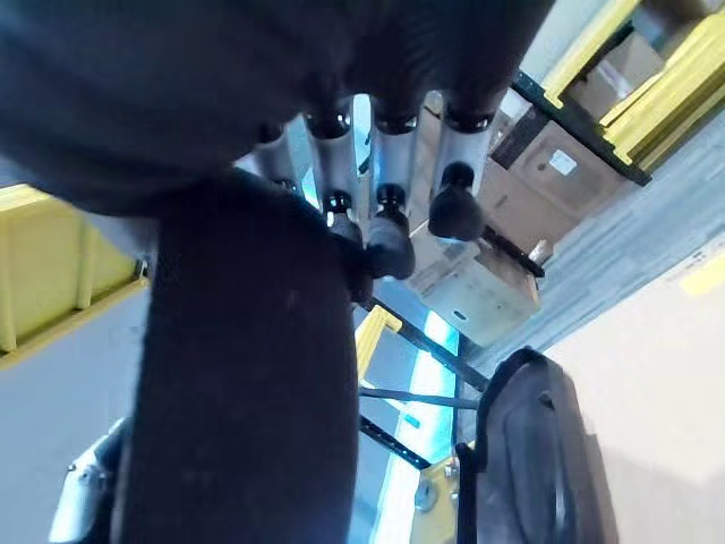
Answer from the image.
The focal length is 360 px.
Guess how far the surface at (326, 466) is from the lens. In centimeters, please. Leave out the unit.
7.7
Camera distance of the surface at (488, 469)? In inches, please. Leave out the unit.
15.8
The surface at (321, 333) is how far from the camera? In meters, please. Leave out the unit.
0.078
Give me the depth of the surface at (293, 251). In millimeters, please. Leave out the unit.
79
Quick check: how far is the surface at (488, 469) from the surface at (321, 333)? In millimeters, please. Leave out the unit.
411
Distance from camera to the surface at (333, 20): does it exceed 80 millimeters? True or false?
false
